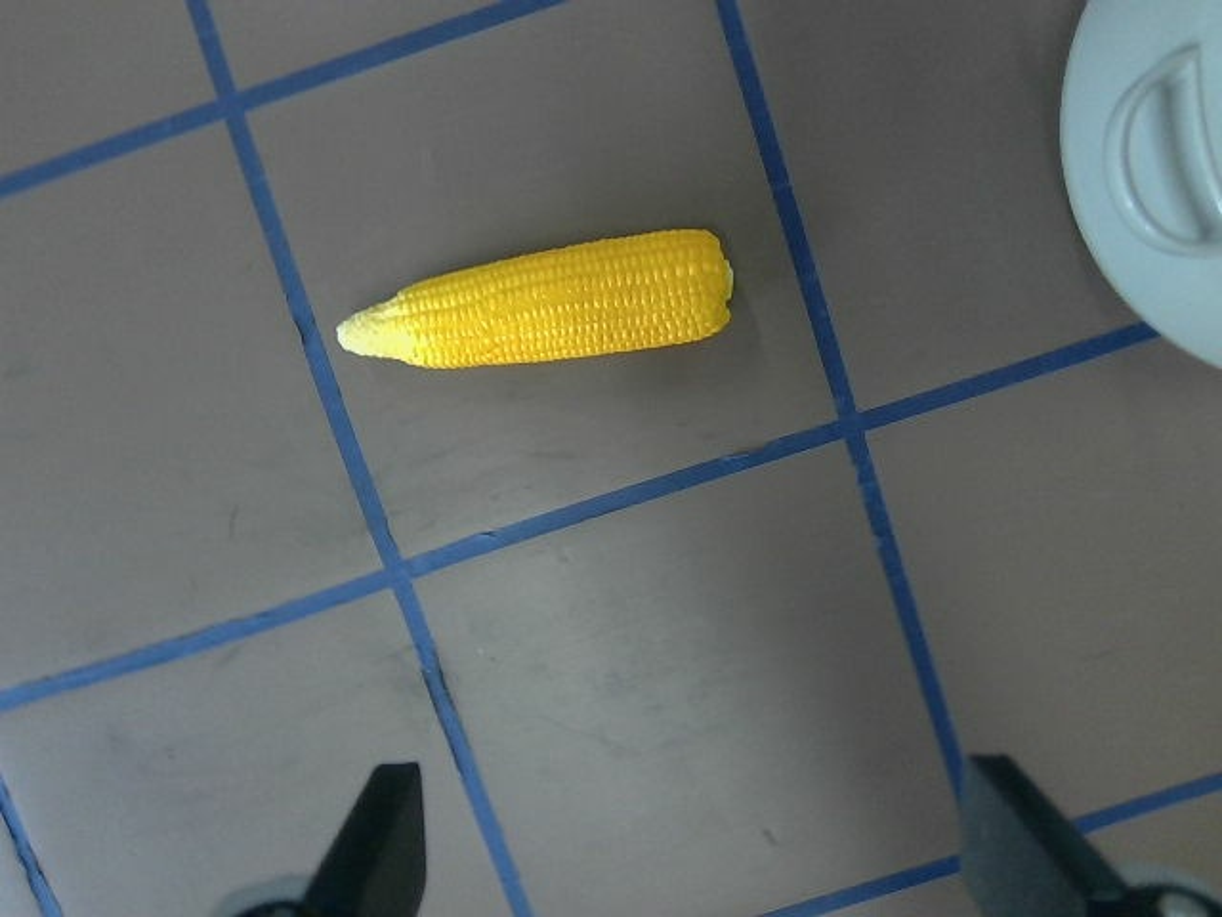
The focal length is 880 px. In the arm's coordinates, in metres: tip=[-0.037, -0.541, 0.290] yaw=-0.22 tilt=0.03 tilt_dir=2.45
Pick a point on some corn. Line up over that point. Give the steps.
Corn: at (655, 287)
Where the gripper would land: (654, 523)
Error right in the picture ≈ 0.001 m
Error up in the picture ≈ 0.112 m
Picture right, in the arm's axes = (cos(yaw), sin(yaw)) = (cos(-0.22), sin(-0.22)) = (0.976, -0.218)
Picture up, in the arm's axes = (-sin(yaw), cos(yaw)) = (0.218, 0.976)
Move = error right · picture right + error up · picture up = 0.001 · (0.976, -0.218) + 0.112 · (0.218, 0.976) = (0.025, 0.109) m
New position = tip + move = (-0.037, -0.541) + (0.025, 0.109) = (-0.012, -0.432) m
Distance to move = √(0.025² + 0.109²) = 0.112 m
Lined up already (within 0.02 m)? 0.112 ≥ 0.02, so no
